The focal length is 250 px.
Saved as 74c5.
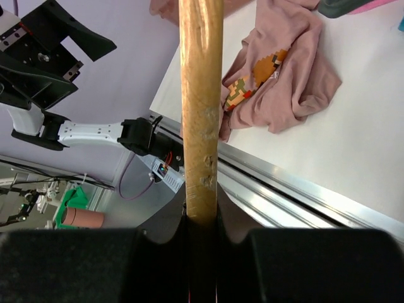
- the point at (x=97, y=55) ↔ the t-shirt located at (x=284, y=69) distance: 33.2 centimeters.
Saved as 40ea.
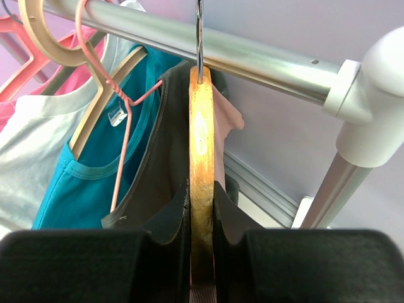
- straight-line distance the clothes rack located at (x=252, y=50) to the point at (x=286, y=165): 45.8 centimeters.
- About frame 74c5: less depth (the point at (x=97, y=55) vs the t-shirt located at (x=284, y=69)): The point at (x=97, y=55).
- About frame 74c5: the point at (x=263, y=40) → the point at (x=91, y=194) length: 99.2 centimeters.
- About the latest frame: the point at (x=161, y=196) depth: 33.8 centimeters.
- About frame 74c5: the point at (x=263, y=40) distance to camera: 48.7 centimeters.
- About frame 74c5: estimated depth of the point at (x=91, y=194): 112.9 centimeters.
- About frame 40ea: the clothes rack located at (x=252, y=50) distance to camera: 12.9 centimeters.
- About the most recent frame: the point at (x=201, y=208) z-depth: 11.0 centimeters.
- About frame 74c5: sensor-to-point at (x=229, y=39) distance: 69.4 centimeters.
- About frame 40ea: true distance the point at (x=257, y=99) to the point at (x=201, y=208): 39.0 centimeters.
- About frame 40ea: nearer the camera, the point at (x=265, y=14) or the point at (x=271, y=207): The point at (x=265, y=14).
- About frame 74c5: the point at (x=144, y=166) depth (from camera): 82.6 centimeters.
